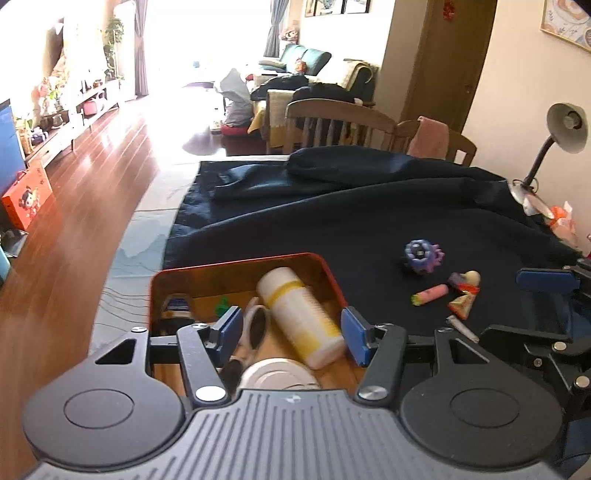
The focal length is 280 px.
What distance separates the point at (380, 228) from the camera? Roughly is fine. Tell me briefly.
The point at (380, 228) has a depth from the camera of 0.44 m.

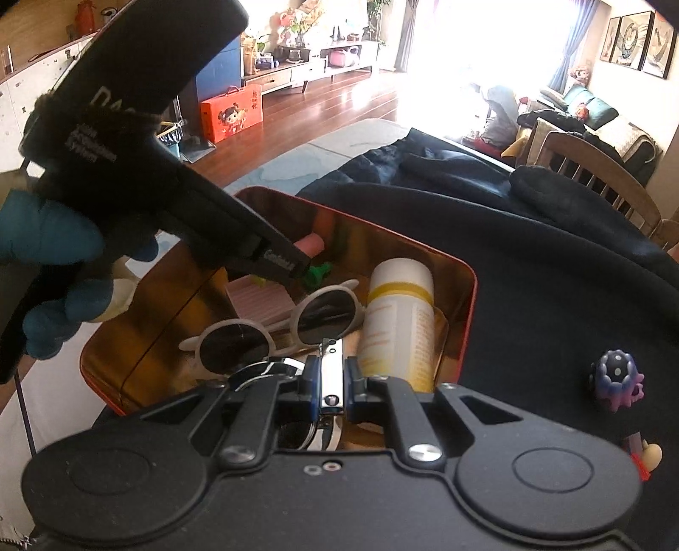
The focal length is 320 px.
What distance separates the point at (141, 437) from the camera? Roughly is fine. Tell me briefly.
The point at (141, 437) has a depth from the camera of 0.06 m.

